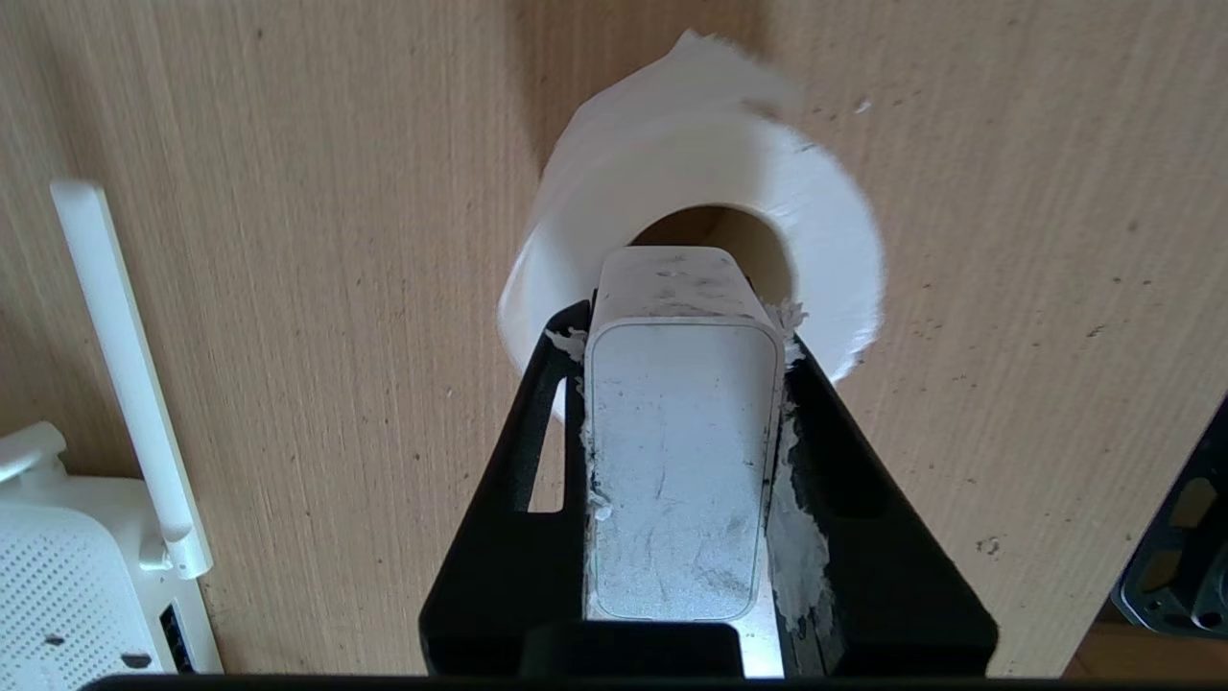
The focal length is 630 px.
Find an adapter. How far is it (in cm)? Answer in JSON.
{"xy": [681, 461], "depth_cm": 10.8}
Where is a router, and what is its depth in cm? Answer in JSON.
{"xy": [58, 576], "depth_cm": 28.6}
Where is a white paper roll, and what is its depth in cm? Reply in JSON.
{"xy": [710, 173], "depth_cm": 13.7}
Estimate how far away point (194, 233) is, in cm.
25.1
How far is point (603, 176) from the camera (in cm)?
14.0
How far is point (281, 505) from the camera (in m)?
0.304
